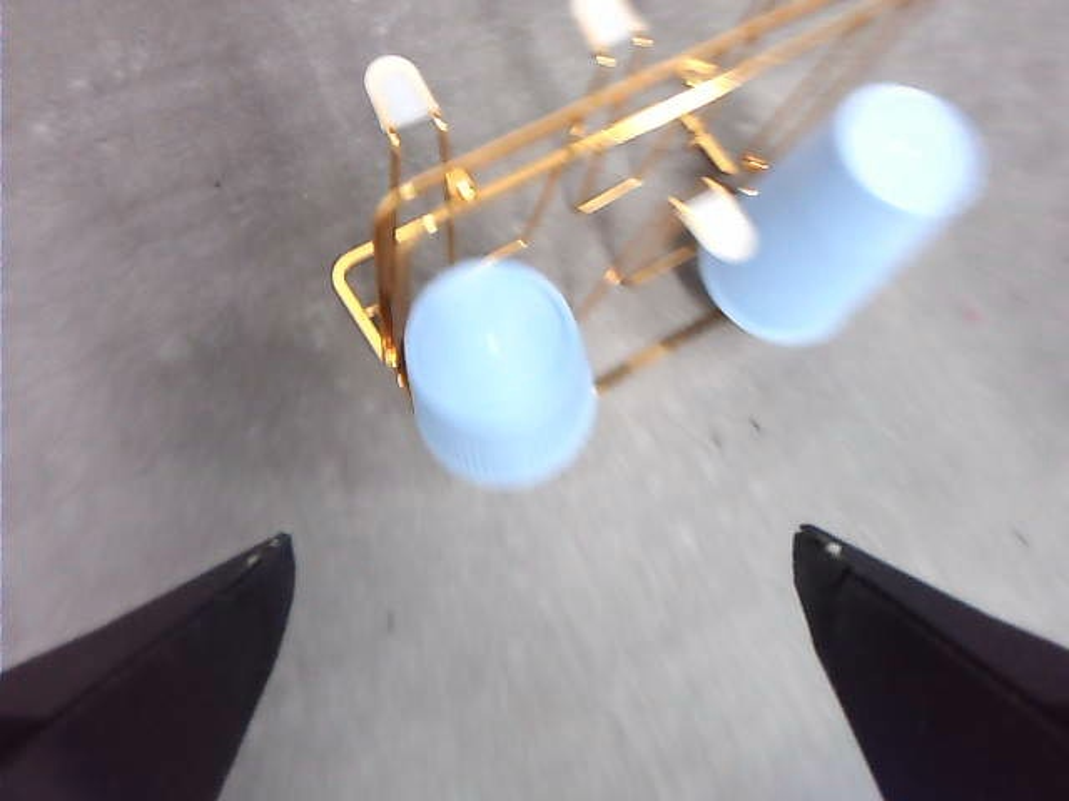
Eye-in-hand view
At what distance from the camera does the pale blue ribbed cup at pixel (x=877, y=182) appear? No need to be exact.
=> around 29 cm
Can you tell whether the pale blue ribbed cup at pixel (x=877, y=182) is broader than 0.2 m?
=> no
